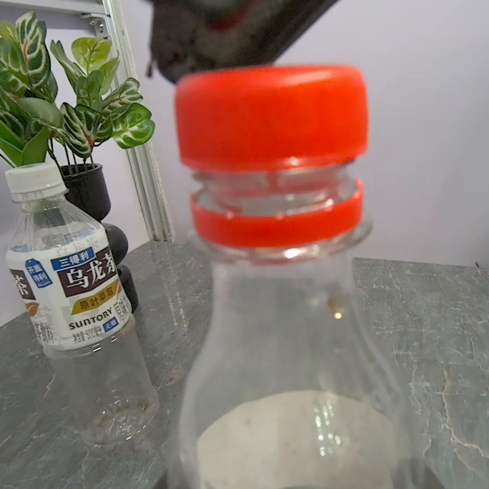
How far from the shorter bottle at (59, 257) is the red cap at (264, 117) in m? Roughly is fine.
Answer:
0.23
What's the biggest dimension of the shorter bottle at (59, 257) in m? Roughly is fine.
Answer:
0.21
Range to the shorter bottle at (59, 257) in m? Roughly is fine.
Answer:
0.24
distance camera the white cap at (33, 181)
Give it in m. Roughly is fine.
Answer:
0.23
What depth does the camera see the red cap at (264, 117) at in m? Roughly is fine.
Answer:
0.06
